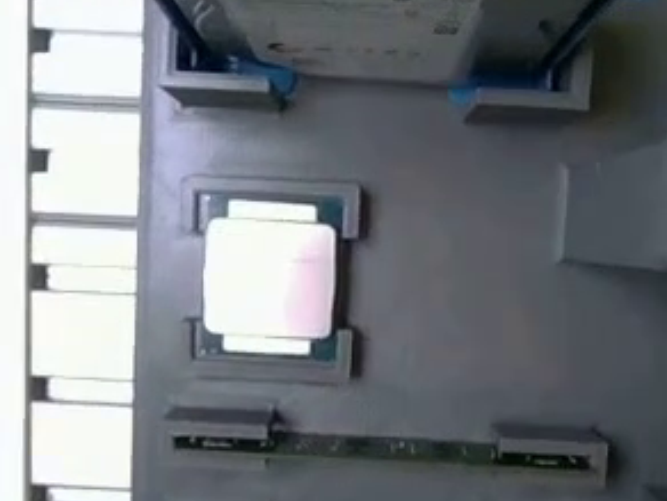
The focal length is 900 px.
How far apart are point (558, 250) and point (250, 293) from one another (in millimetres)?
105

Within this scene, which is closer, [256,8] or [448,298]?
[256,8]

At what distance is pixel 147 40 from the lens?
12.23 inches

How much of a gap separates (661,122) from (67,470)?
23.9 centimetres

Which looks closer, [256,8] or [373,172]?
[256,8]

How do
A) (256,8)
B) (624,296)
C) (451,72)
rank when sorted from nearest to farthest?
(256,8), (451,72), (624,296)

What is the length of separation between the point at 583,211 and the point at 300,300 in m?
0.093

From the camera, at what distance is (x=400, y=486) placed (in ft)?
1.006

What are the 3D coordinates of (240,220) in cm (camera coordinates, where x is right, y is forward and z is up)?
(-3.0, 29.3, 0.9)

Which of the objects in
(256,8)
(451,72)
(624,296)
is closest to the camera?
(256,8)

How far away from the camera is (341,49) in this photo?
0.846 feet

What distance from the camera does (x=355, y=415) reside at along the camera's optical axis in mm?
308

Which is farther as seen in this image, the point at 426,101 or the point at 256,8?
the point at 426,101

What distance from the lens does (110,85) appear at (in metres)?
0.318

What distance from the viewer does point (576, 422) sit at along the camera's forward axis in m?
0.304

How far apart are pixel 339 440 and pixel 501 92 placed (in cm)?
12.5

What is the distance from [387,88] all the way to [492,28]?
0.079 metres

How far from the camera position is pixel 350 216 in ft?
0.969

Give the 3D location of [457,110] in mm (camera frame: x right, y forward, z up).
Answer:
(42, 305, 46)

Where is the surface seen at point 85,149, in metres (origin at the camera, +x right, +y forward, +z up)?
(-0.085, 0.318, 0.034)

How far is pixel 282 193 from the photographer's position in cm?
29.6

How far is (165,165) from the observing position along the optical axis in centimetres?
30.9

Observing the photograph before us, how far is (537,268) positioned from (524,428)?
0.054 metres
